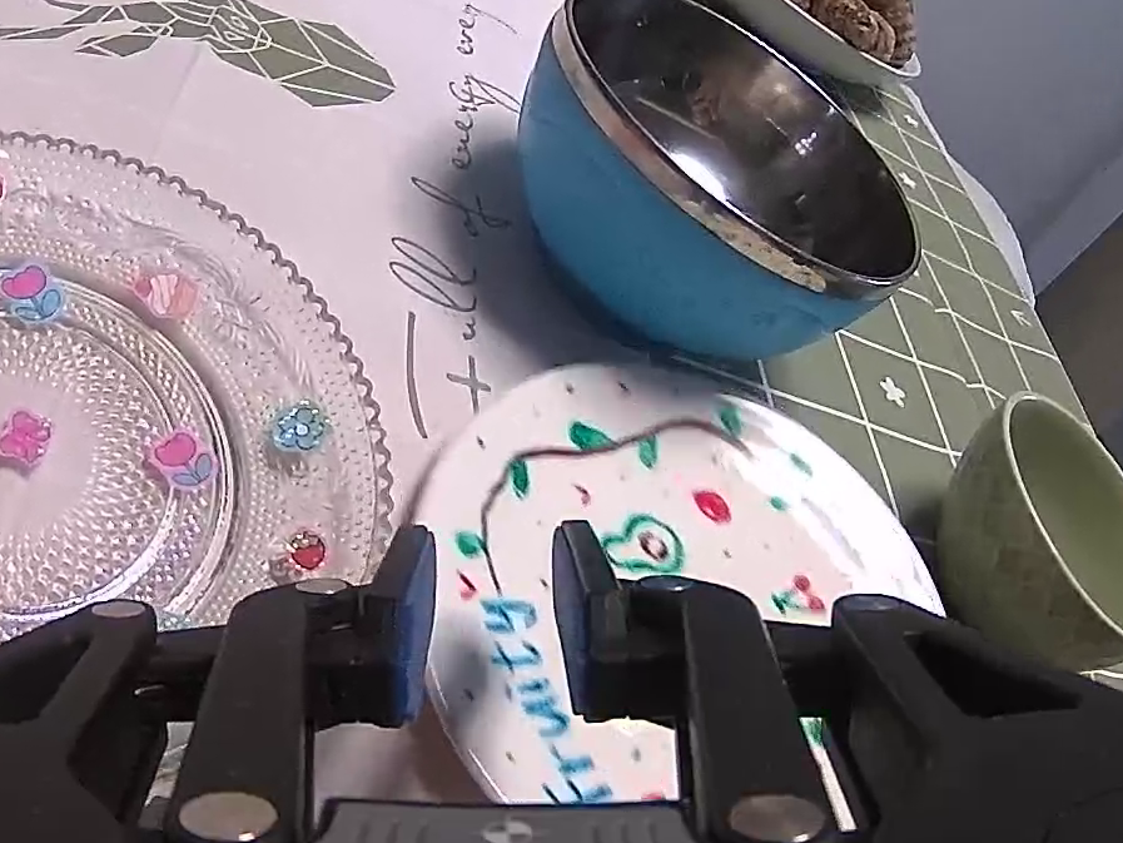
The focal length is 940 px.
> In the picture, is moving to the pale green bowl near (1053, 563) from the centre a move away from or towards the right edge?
Towards
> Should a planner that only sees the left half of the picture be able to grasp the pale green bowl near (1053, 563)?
No
